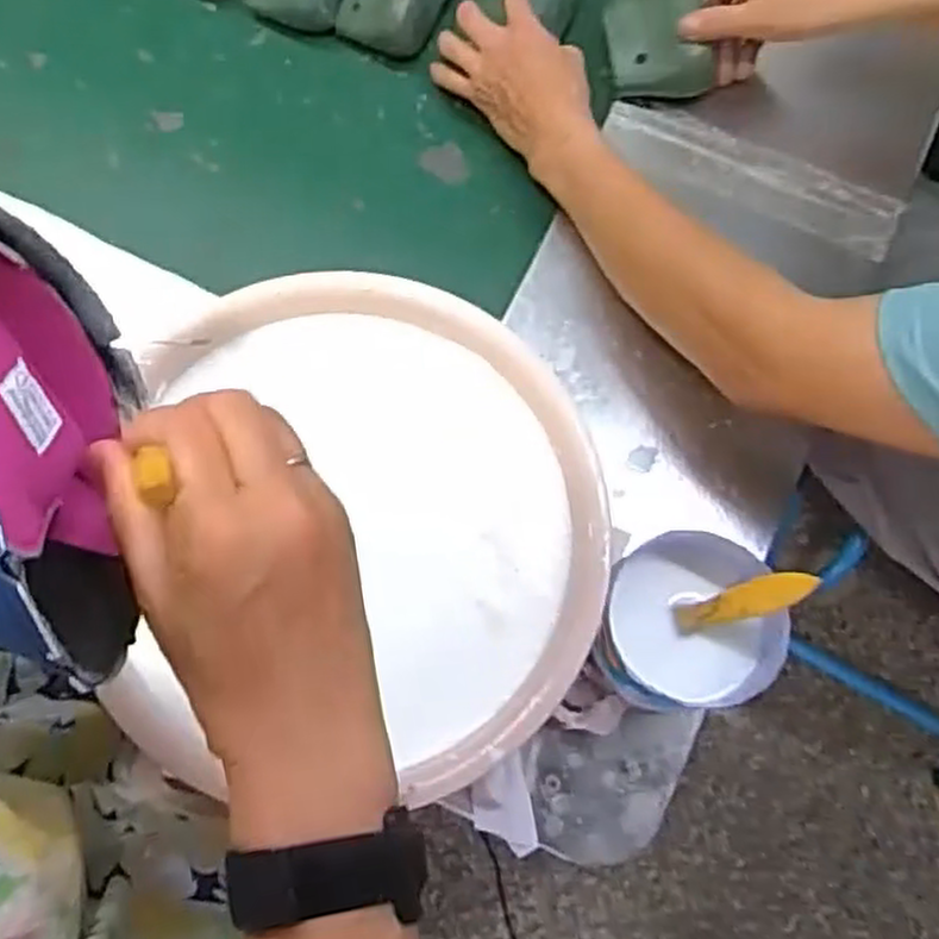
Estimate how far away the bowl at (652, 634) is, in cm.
56.4
